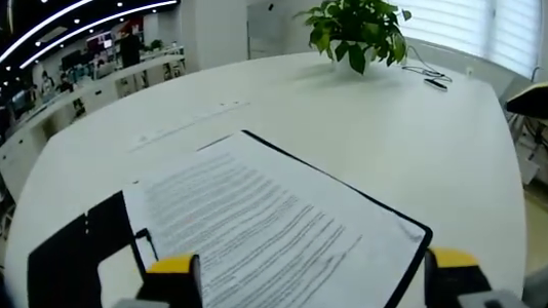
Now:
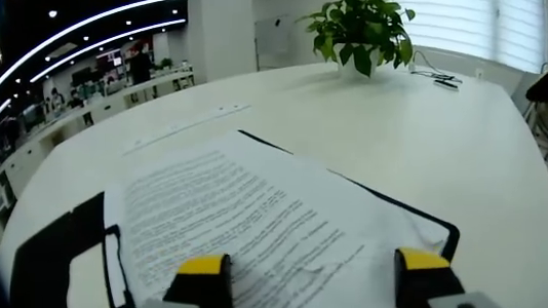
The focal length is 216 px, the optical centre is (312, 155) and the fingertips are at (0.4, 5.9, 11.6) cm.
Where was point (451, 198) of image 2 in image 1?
[431, 202]
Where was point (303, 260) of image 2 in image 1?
[318, 252]
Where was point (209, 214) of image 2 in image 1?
[232, 213]
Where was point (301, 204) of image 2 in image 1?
[312, 207]
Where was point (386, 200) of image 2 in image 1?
[379, 205]
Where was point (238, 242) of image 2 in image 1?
[260, 238]
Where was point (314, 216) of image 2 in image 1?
[323, 216]
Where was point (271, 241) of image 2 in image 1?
[291, 238]
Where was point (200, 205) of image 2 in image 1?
[223, 206]
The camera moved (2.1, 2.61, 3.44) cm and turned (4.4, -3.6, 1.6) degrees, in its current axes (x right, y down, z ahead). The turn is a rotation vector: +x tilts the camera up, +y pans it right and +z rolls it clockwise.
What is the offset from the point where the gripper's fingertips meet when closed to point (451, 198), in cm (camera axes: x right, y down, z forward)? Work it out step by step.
In image 1: (431, 202)
Lens distortion: large, but it has little effect on this depth
Without the rotation = (431, 202) rotated by (-4.4, 3.6, -1.6) degrees = (454, 218)
Shift in y = 218 - 198 = 20 px
Pixels from centre = 218 - 155 = 63 px
Depth = (focal length * move down - pixels from centre * move ahead) / shift = (216 * 2.61 - 63 * 3.44) / 20 = (563.76 - 216.72) / 20 = 347.04 / 20 = 17.4 cm
Right of the camera: about 13.3 cm
Down from the camera: about 4.2 cm
Offset = (right, down, depth) - fingertips = (13.3, 4.2, 17.4) - (0.4, 5.9, 11.6) = (12.9, -1.7, 5.8) cm
If I closed now, would that point be between the fingertips? no
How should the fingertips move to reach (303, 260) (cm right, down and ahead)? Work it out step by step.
In image 1: (318, 252)
Lens distortion: small
Without the rotation = (318, 252) rotated by (-4.4, 3.6, -1.6) degrees = (335, 273)
Shift in x = 335 - 303 = 32 px
Pixels from centre = 335 - 312 = 23 px
Depth = (focal length * move right - pixels from centre * move ahead) / shift = (216 * 2.1 - 23 * 3.44) / 32 = (453.6 - 79.12) / 32 = 374.48 / 32 = 11.7 cm
Right of the camera: about -0.5 cm
Down from the camera: about 6.2 cm
Offset = (right, down, depth) - fingertips = (-0.5, 6.2, 11.7) - (0.4, 5.9, 11.6) = (-0.9, 0.3, 0.1) cm
If I closed now, would that point be between the fingertips? yes
